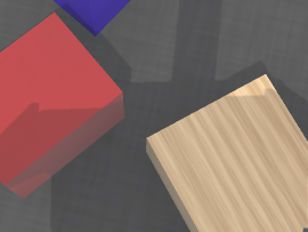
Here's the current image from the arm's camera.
The block at (254, 199) is at a depth of 26 centimeters.
Pixel (28, 203) has a depth from the camera of 29 centimeters.
The z-distance from the camera to pixel (232, 99) is 27 centimeters.
The segment joining the block at (254, 199) and pixel (153, 60) has a length of 9 centimeters.
The distance from pixel (28, 203) to pixel (164, 212) is 6 centimeters.
The direct distance between pixel (232, 99) and pixel (219, 40) works out to 5 centimeters.
The estimated distance from pixel (178, 18) to pixel (281, 94) is 6 centimeters.
